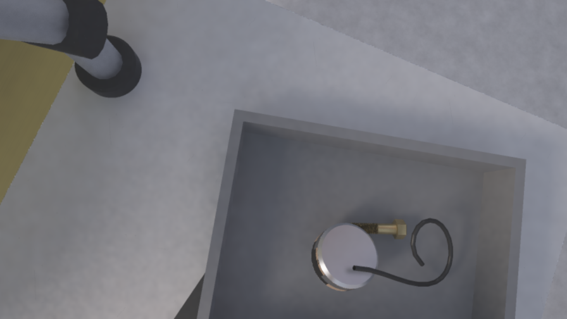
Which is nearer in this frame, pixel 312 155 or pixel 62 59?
pixel 312 155

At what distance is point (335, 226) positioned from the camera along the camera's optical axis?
505 mm

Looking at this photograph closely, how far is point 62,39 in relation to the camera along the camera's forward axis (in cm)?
39.3

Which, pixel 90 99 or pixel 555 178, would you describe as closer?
pixel 90 99

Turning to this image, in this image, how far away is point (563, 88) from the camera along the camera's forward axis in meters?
1.564

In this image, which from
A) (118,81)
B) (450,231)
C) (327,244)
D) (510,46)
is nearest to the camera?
(327,244)

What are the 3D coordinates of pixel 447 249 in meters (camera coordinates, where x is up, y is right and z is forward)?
(-0.133, 0.244, 0.565)

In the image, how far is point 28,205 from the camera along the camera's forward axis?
0.533 meters

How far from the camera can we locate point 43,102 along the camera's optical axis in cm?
64.9

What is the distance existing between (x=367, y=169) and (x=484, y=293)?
0.238 metres

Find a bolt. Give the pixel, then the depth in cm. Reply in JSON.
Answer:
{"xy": [386, 228], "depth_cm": 54.2}

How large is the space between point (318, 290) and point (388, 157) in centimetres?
22.3

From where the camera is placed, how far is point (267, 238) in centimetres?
54.7

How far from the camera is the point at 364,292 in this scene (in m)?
0.548

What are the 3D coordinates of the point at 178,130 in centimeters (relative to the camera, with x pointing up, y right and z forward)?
(4.4, -15.6, 56.2)

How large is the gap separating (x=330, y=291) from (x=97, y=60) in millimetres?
439

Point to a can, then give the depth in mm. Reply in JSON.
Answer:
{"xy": [343, 256], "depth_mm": 489}

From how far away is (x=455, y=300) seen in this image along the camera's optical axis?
1.826ft

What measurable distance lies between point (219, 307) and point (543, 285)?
486 millimetres
